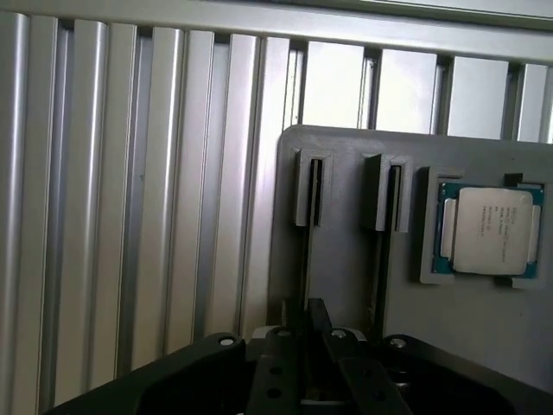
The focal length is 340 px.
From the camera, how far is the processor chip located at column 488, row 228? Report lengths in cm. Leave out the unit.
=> 16.5
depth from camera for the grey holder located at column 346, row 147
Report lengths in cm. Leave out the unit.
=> 17.6
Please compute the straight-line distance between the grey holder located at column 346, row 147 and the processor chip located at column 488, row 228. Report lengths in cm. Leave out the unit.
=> 8.0
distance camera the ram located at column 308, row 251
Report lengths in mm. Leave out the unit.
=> 159
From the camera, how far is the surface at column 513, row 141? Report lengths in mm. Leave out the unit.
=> 179
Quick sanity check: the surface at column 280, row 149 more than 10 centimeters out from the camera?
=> Yes
